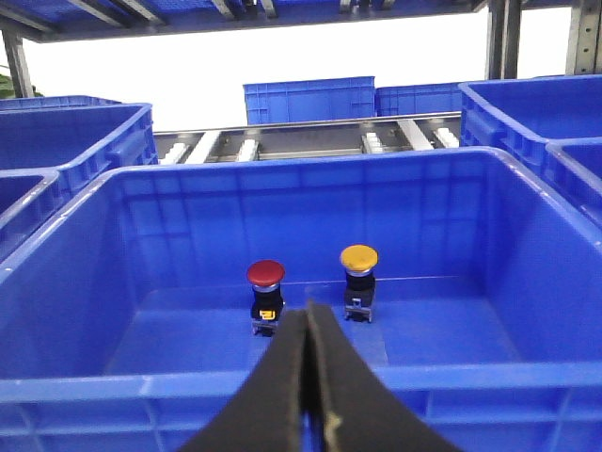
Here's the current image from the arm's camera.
What distance separates the spot at pixel [119, 245] from the camera? [m] Leave out the unit.
=> 0.515
I want to know how far the spot at pixel [69, 354] is from the camera. [m] Leave out the unit.
=> 0.399
how far away is the spot at pixel [403, 176] from the spot at pixel [205, 227]
[m] Leave out the unit.
=> 0.232
Tell me how far into the scene the spot at pixel [319, 235] sits, measured from the camera. [m] Leave out the unit.
=> 0.540
